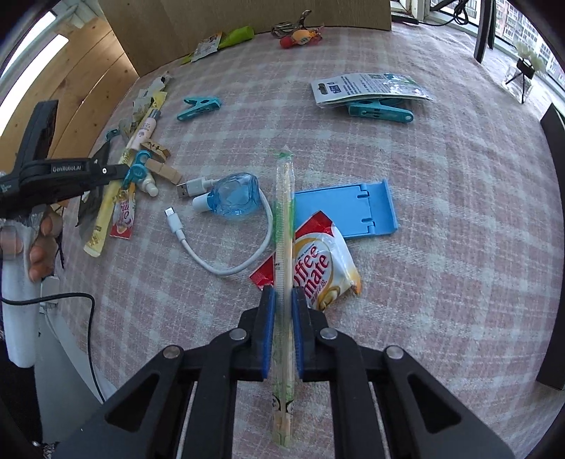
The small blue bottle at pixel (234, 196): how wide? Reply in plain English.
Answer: To fit around the small blue bottle at pixel (234, 196), the fingers should spread 3.0 cm.
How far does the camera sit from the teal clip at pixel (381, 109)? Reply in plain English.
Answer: The camera depth at the teal clip at pixel (381, 109) is 13.8 cm.
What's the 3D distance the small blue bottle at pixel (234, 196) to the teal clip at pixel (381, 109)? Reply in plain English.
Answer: The distance of the small blue bottle at pixel (234, 196) from the teal clip at pixel (381, 109) is about 13.4 cm.
